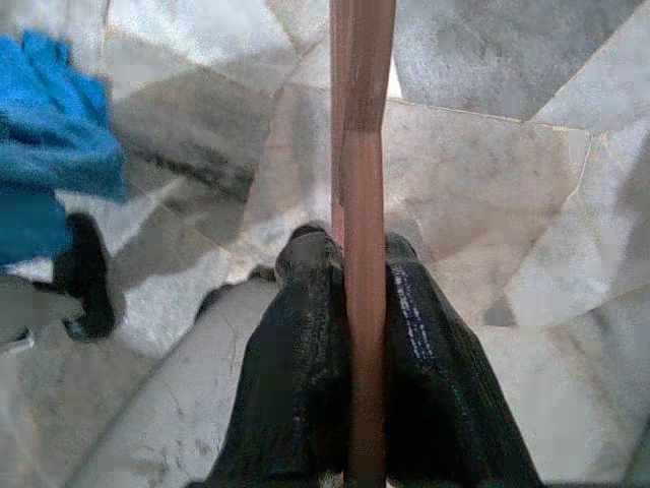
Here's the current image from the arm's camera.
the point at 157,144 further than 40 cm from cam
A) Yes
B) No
A) Yes
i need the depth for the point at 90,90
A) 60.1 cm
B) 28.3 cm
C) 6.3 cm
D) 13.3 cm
A) 60.1 cm
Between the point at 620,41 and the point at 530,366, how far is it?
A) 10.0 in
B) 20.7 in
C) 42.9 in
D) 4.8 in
B) 20.7 in
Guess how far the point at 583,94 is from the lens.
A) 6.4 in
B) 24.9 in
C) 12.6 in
B) 24.9 in
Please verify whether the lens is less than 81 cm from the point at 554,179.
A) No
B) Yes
B) Yes
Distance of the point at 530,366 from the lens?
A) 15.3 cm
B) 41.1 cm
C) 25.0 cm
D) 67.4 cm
D) 67.4 cm
